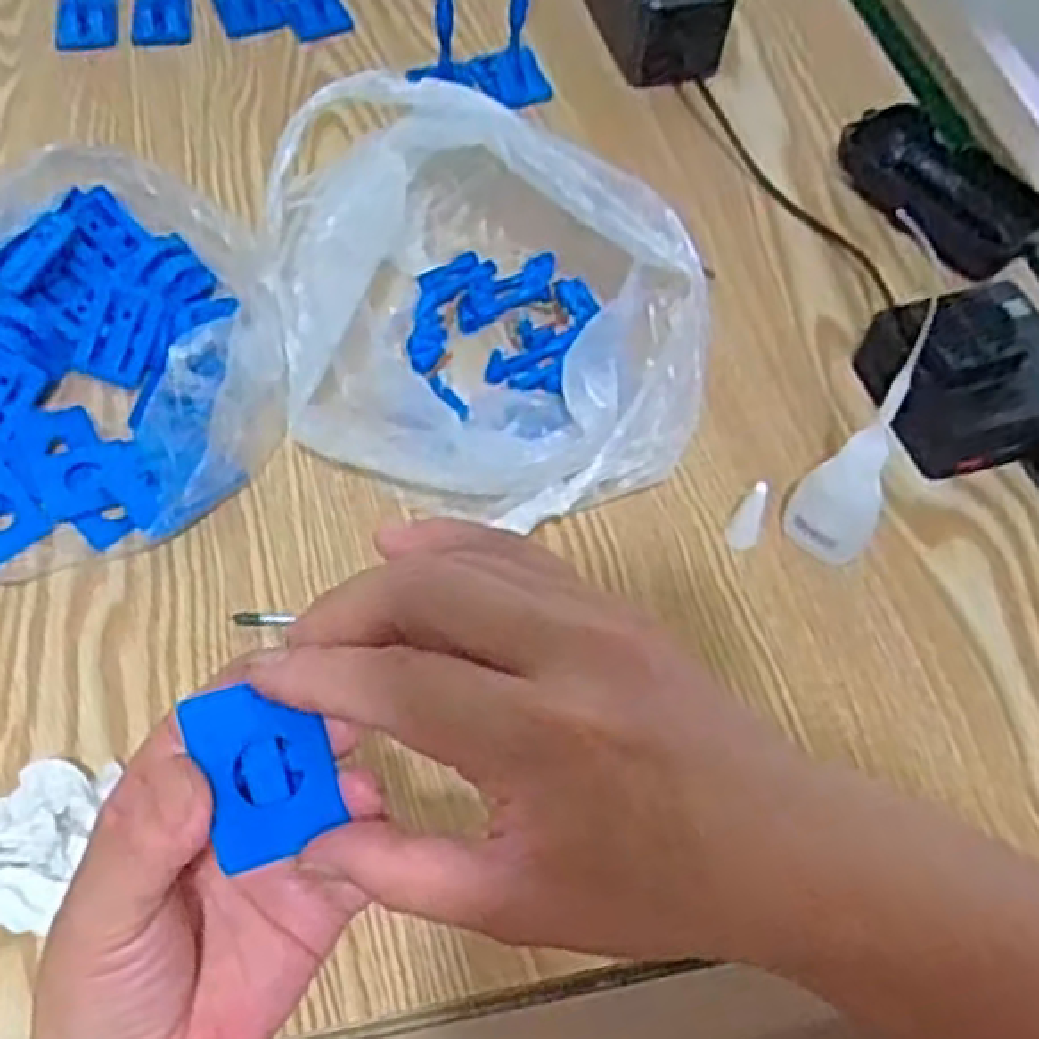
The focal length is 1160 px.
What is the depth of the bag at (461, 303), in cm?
50.4
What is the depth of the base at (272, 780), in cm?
28.5
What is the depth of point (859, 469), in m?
0.433
